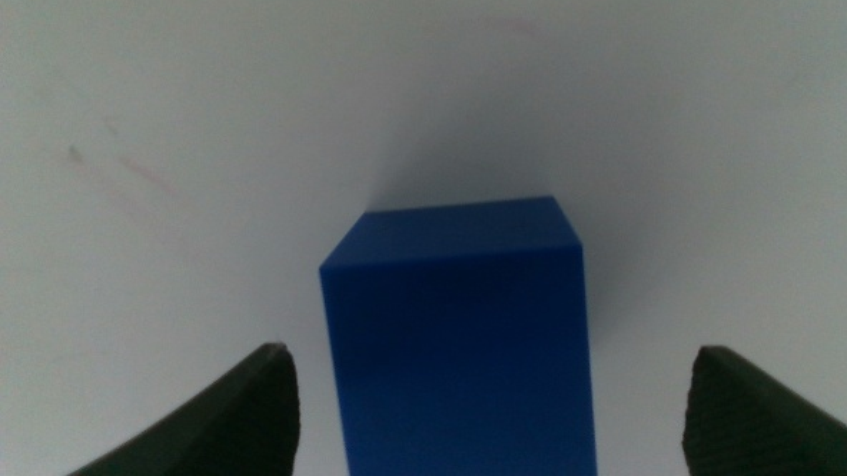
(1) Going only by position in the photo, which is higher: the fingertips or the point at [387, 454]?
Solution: The fingertips
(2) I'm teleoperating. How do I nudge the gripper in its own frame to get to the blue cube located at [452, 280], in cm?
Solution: Left 0.8 centimeters, up 1.5 centimeters, forward 1.4 centimeters
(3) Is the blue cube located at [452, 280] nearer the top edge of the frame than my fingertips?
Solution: Yes
